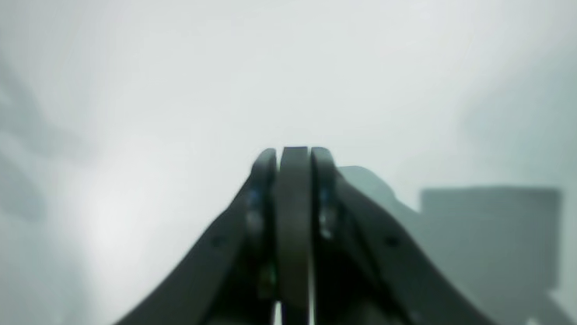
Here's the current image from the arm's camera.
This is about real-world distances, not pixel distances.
- What is the distance between the spot at pixel [260, 58] and the spot at pixel [124, 133], measured point to point? Tell me briefly.
- Roughly 0.073 metres.
- What depth does the camera see the spot at pixel [366, 39] at? Tell me briefly.
- Close to 0.152 metres.
- the spot at pixel [287, 86] further from lens than the spot at pixel [123, 92]
Answer yes or no.
- No
- Of the spot at pixel [498, 28] and the spot at pixel [260, 58], which one is farther from the camera? Answer in a sentence.
- The spot at pixel [260, 58] is further.
- At what distance from the camera does the spot at pixel [124, 133] appear? Tell me briefly.
- Roughly 0.197 metres from the viewpoint.
- Camera distance of the spot at pixel [453, 161]? Tell me briefly.
- Looks like 0.145 metres.
- Estimate the distance that separates the spot at pixel [123, 92] and the spot at pixel [287, 86]. Tell me briefly.
- 0.075 metres or so.
- Between the spot at pixel [498, 28] and the spot at pixel [366, 39], what's the distance? Tell me briefly.
- Approximately 0.043 metres.
